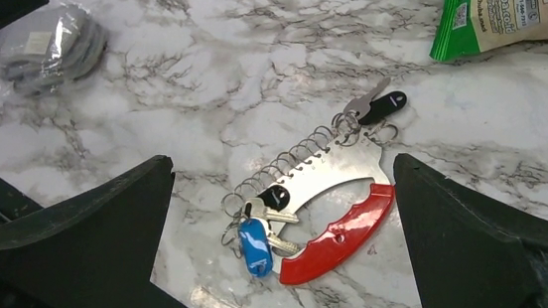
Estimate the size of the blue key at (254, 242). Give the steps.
Physical size ≈ 4.9 cm
Opposite edges: (248, 219), (263, 276)
Size in pixels = √((263 − 248)² + (276 − 219)²) = 59 px
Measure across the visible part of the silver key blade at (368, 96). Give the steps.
Physical size ≈ 4.4 cm
Opposite edges: (355, 110), (388, 77)
Size in pixels = √((388 − 355)² + (110 − 77)²) = 47 px
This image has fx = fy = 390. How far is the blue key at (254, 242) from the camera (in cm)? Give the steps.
Distance = focal length × physical size ÷ size in pixels = 390 × 4.9 ÷ 59 = 32.4 cm
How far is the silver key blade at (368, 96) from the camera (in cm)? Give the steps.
Distance = focal length × physical size ÷ size in pixels = 390 × 4.4 ÷ 47 = 36.5 cm
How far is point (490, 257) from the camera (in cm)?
7.5
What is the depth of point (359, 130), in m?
0.348
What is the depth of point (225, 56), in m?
0.450
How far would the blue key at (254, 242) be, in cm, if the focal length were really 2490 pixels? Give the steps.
Distance = focal length × physical size ÷ size in pixels = 2490 × 4.9 ÷ 59 = 206.8 cm
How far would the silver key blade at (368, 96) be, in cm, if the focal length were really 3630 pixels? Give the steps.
Distance = focal length × physical size ÷ size in pixels = 3630 × 4.4 ÷ 47 = 339.8 cm
